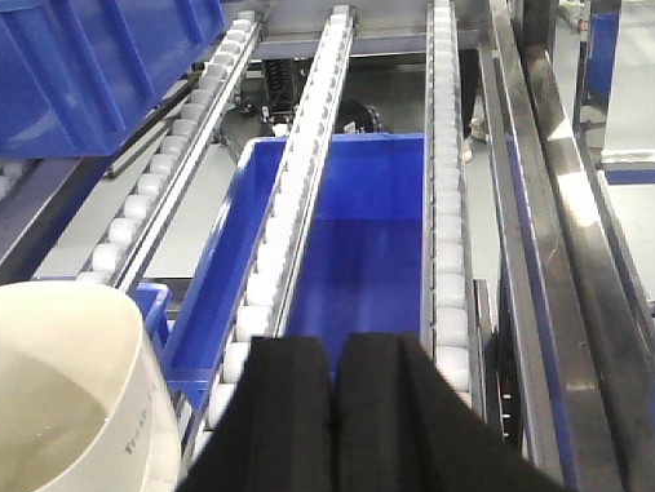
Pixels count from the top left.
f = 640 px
Question: Estimate, in the real 3D scene, the distance from the tub @ <30, 415> to the spot at pixel <47, 341>. (Unit: mm) Return JSON.
Answer: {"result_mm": 58}

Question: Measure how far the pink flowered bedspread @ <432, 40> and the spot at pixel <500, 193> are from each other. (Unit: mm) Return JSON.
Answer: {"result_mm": null}

Question: Which is the more distant of the spot at pixel <469, 477> and the spot at pixel <554, 249>? Return JSON.
Answer: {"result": "spot at pixel <554, 249>"}

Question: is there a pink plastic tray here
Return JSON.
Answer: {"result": false}

Question: The rails @ <442, 177> and the spot at pixel <370, 466>: which is further from the camera? Return JSON.
Answer: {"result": "rails @ <442, 177>"}

